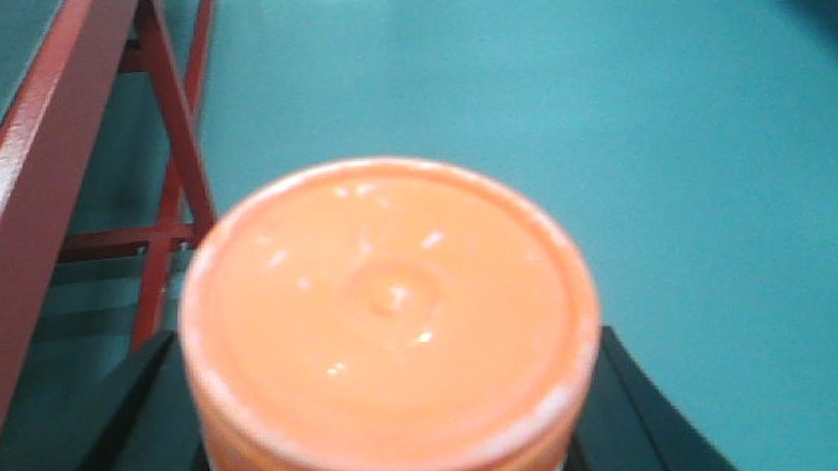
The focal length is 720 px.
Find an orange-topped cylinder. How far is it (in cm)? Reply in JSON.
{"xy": [394, 319], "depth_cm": 8.9}
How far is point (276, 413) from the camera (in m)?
0.08
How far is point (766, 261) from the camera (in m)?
1.47
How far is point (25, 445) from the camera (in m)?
0.09
